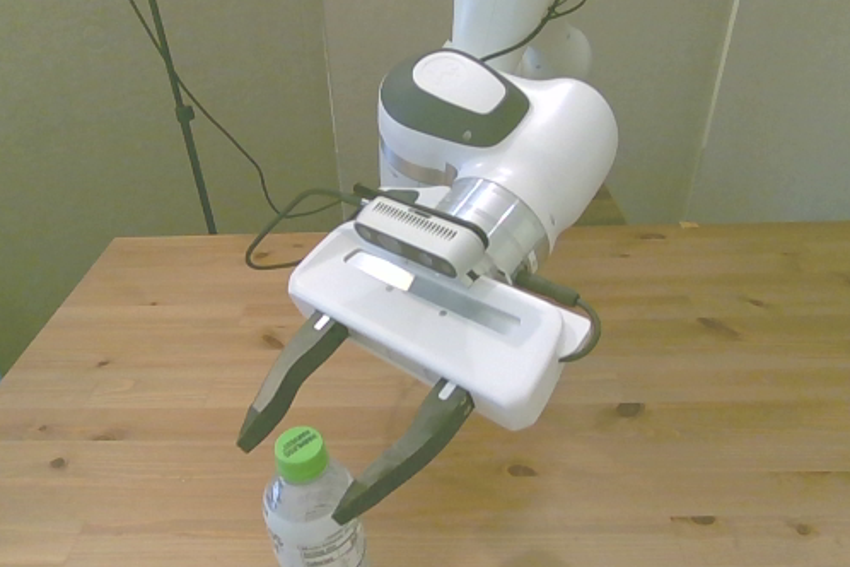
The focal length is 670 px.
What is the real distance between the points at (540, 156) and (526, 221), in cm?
5.1
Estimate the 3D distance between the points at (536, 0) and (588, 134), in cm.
21.2
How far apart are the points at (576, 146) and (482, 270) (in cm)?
11.4
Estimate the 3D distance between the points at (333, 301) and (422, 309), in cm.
6.3
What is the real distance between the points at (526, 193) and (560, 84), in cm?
11.3
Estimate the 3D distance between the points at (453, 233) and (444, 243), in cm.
1.6
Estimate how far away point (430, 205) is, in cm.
44.7
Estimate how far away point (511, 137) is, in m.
0.46
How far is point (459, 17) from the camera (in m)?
0.62
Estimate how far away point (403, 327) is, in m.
0.41
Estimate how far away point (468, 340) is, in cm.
39.5
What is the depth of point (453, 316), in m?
0.41
